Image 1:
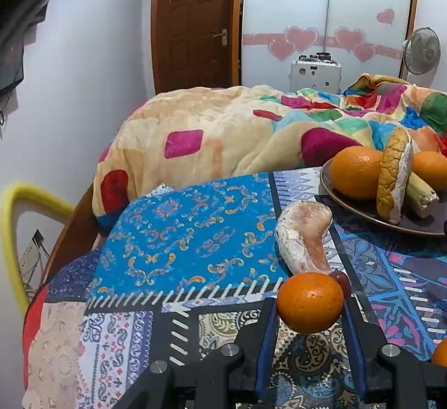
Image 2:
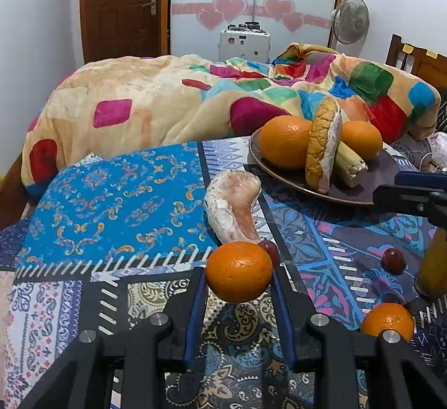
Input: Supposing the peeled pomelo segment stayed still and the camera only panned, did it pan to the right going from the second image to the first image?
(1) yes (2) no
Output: 2
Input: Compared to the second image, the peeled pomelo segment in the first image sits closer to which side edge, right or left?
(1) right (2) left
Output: 1
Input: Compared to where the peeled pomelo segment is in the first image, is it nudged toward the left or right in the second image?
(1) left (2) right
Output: 1
